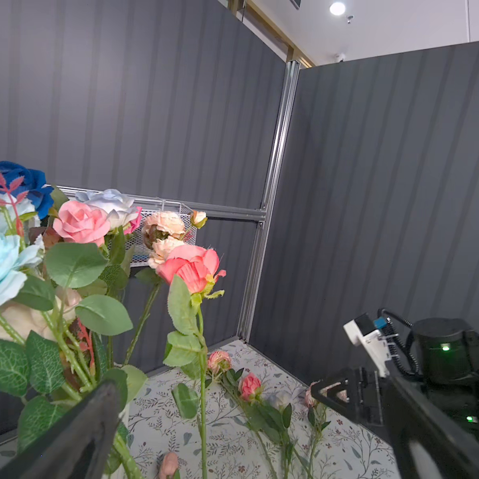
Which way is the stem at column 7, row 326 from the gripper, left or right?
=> Left
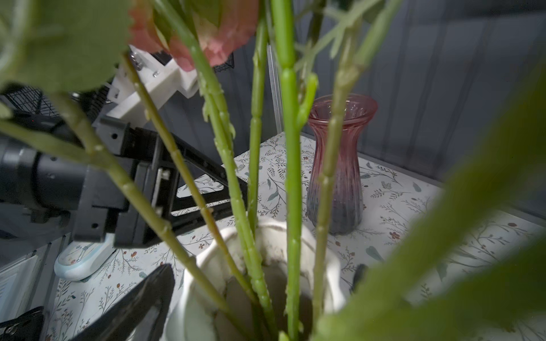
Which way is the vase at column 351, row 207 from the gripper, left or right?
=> Right
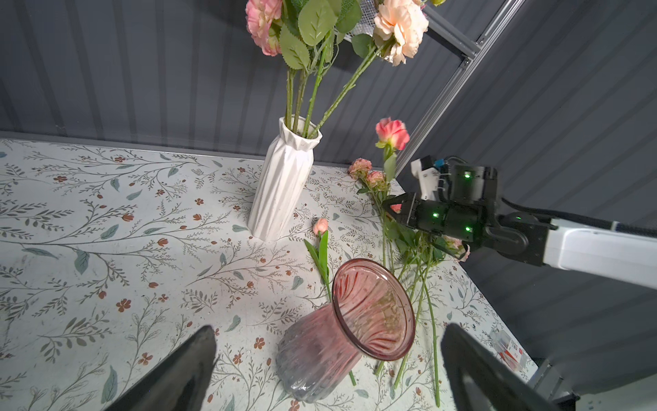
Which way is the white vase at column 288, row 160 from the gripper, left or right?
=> Left
